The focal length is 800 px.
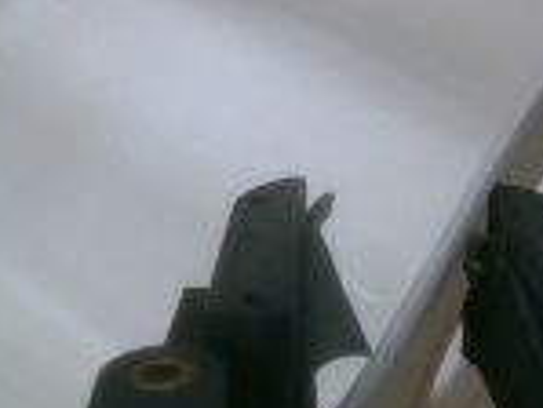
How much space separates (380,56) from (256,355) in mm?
219

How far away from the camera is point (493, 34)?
24.9 cm

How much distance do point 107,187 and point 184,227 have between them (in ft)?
0.108

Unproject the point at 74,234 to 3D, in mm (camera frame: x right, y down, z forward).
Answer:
(-65, 10, 270)

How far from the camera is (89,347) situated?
0.813ft

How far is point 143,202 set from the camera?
27.2 centimetres

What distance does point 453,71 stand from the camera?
264mm

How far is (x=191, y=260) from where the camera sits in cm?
25.8

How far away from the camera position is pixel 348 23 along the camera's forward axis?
0.281 metres

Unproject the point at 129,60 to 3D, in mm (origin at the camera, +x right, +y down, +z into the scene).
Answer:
(-53, -54, 302)

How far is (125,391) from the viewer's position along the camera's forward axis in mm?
69

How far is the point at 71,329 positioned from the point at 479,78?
0.507ft

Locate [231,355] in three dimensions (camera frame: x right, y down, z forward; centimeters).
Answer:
(-0.4, 1.4, 7.4)

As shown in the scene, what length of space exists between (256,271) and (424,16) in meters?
0.200

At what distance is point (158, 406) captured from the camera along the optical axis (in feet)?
0.218

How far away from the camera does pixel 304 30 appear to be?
0.956ft

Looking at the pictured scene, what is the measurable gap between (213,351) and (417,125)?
206 millimetres

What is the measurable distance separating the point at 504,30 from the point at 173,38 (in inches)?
4.93
